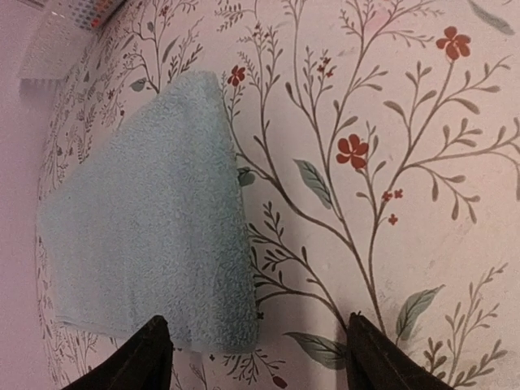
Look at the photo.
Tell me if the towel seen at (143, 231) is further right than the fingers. No
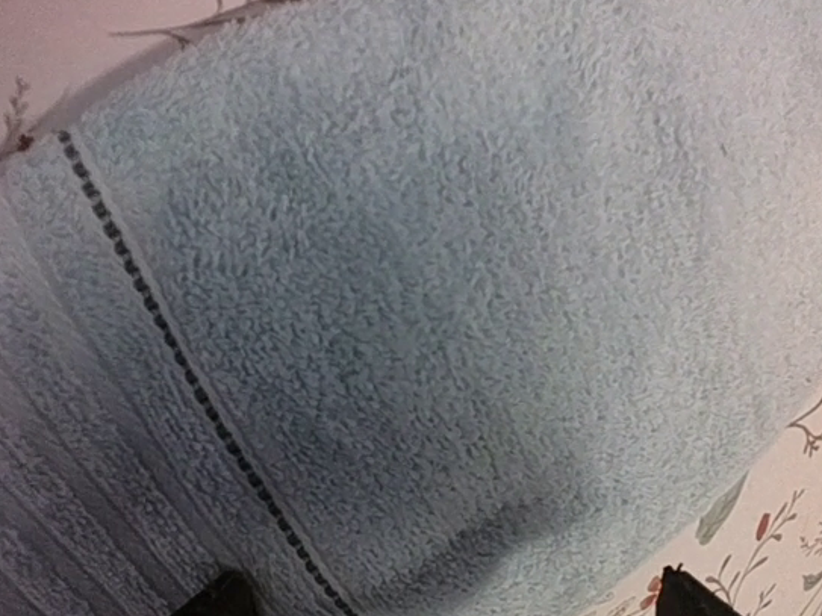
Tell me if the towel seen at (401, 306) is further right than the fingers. No
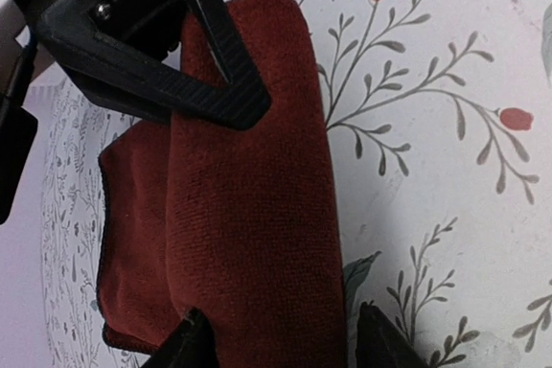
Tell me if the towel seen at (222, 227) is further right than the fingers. No
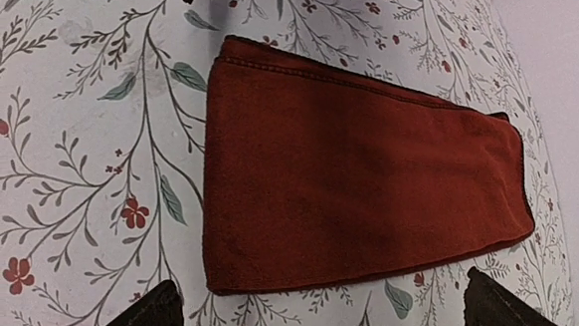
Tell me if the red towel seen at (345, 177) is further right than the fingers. Yes
